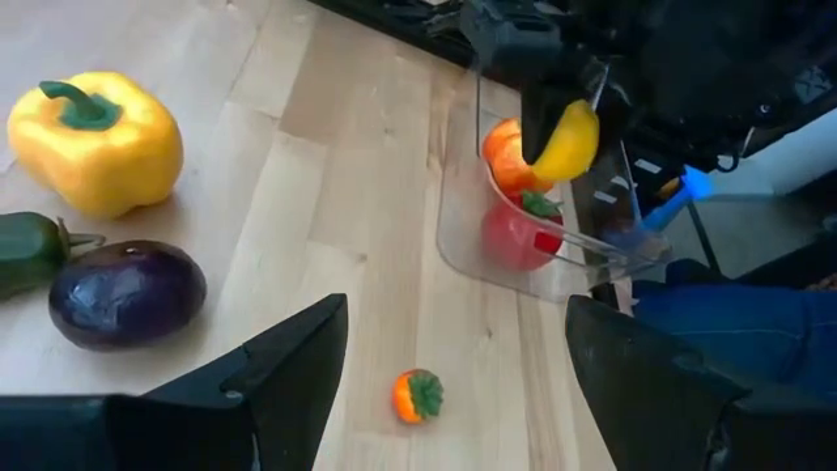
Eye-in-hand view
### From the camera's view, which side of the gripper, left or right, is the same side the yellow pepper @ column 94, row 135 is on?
left

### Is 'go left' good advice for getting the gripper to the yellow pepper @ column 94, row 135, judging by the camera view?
yes

